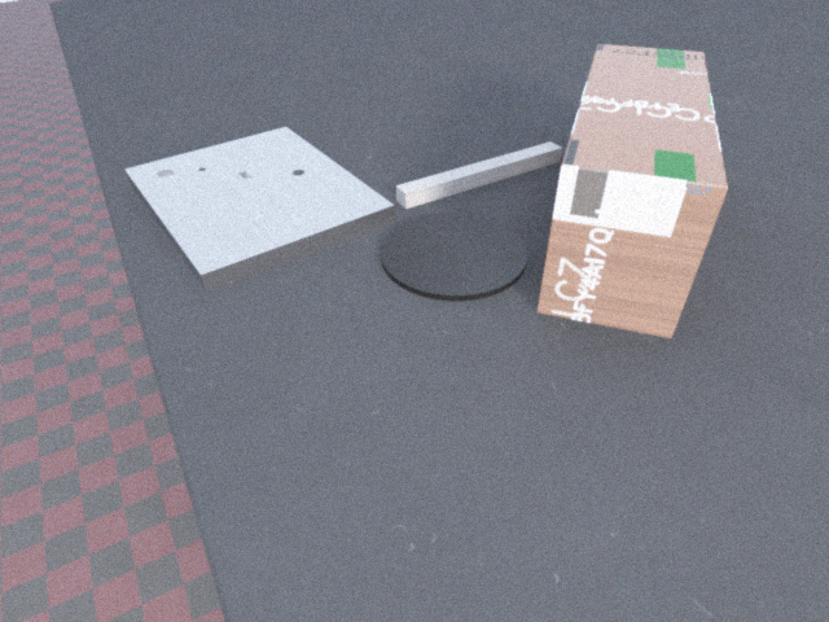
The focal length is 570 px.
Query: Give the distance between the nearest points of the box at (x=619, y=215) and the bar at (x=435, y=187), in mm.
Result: About 12 mm
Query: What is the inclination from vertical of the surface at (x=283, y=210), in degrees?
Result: About 90°
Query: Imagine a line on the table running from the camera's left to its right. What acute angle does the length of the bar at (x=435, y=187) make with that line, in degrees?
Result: About 30°
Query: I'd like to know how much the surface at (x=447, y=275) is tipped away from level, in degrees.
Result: About 0°
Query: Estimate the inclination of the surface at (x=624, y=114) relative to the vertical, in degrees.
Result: About 90°
